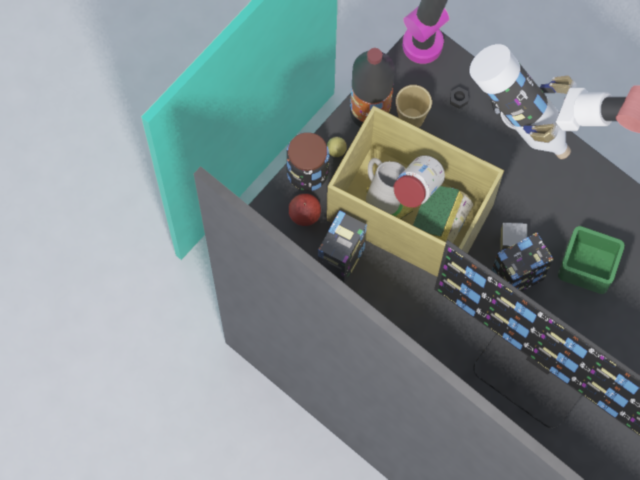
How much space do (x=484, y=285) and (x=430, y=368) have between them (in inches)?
10.09

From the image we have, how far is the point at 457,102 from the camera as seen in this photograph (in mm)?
3885

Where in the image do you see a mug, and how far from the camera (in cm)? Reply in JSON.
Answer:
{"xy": [384, 185], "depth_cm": 365.0}

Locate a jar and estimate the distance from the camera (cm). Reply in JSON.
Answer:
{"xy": [307, 161], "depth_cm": 372.0}

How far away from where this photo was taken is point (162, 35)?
16.091 feet

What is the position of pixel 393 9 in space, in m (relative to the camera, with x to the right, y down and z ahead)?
(0.204, -0.640, 4.932)

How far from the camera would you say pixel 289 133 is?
474.9 centimetres

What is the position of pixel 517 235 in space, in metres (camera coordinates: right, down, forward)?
(0.418, -0.010, 3.763)

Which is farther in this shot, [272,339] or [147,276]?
[147,276]

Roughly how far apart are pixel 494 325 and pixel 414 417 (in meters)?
0.266

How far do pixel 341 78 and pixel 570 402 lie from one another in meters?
1.483

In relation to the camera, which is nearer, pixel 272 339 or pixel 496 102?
pixel 496 102

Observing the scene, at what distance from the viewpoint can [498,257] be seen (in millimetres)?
3648

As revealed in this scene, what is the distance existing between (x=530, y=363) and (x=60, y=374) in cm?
143.3

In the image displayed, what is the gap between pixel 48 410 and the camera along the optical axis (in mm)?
4587

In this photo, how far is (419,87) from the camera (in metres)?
3.807

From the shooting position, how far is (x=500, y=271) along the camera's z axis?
3.689m

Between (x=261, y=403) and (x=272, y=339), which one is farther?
(x=261, y=403)

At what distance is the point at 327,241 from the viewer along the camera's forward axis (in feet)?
11.918
